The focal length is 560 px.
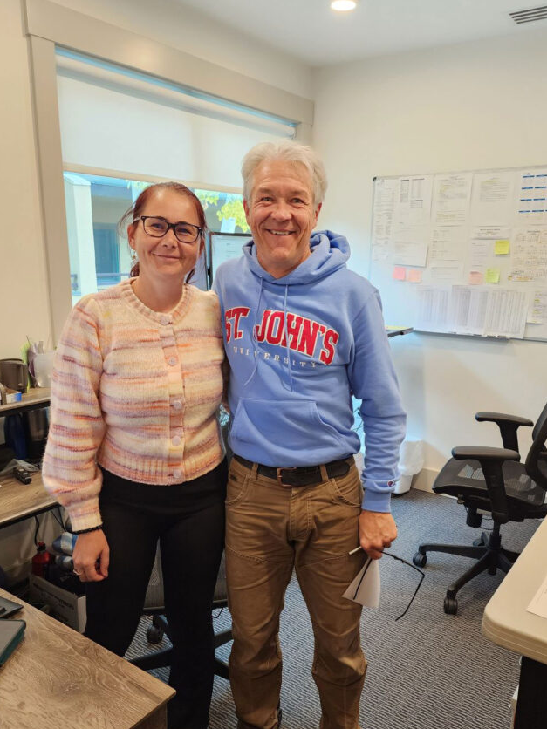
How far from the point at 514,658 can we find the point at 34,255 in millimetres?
2425

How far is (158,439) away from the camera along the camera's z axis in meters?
1.23

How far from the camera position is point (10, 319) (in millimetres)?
2241

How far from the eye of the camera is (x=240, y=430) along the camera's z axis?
1309mm

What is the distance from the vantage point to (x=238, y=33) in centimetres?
306

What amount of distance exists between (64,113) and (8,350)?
1019 mm

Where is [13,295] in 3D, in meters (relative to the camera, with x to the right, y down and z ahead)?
(-1.03, -0.27, 2.24)

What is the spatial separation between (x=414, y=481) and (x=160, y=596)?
2.34 meters

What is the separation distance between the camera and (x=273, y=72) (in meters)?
3.35

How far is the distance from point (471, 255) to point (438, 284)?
0.82ft

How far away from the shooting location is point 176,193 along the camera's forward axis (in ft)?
4.18

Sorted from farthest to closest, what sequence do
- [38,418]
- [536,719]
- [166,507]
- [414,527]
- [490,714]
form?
[414,527] > [38,418] > [490,714] > [166,507] > [536,719]

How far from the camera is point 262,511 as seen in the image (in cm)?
130

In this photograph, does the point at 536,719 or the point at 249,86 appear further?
the point at 249,86

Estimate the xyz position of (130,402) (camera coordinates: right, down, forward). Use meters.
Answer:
(-0.31, 0.08, 1.21)

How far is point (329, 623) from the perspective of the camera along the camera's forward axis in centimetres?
135

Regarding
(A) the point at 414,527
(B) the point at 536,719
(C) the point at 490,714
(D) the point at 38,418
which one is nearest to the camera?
(B) the point at 536,719

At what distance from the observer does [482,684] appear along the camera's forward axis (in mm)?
1925

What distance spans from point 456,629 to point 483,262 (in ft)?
6.49

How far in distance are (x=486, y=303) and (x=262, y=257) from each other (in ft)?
7.52

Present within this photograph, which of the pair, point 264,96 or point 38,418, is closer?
point 38,418

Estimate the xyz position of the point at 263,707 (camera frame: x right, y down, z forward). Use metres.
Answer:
(-0.03, 0.90, 1.44)

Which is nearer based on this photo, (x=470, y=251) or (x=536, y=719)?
(x=536, y=719)
